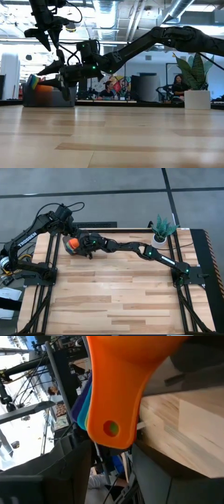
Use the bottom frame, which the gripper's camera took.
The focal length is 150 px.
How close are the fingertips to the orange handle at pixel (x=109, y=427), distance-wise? 1.0 inches
